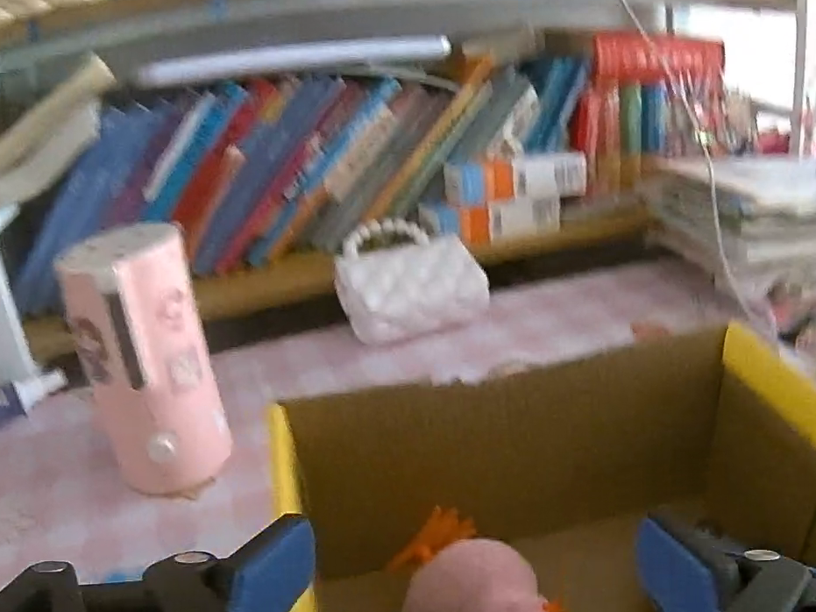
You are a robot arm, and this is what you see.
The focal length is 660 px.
**Question:** To slide the pink cylinder at column 148, row 366 until it touches the white quilted purse at column 411, row 288, which way, right or left, must the pink cylinder at column 148, row 366 be pushed as seen in the image?
**Answer:** Right

**Question:** If the image were flipped so that up becomes down, which side of the white quilted purse at column 411, row 288 would the pink cylinder at column 148, row 366 be on, right or left?
**Answer:** Left

**Question:** With equal real widths, which would appear narrower in the image: the pink cylinder at column 148, row 366 or the white quilted purse at column 411, row 288?
**Answer:** The white quilted purse

